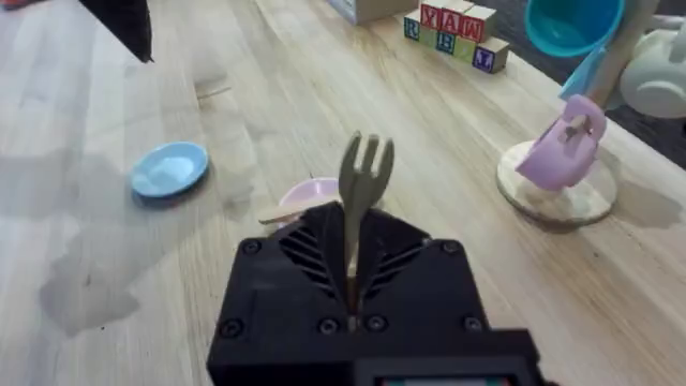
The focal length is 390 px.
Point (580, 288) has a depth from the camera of 290 mm.
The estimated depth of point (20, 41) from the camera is 669 mm.
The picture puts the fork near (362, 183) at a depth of 182 mm.
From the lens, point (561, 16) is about 273 mm away.
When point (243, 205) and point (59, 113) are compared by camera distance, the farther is point (59, 113).
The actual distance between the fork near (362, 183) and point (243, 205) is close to 220 mm.
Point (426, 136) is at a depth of 418 mm.
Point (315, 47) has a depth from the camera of 570 mm.
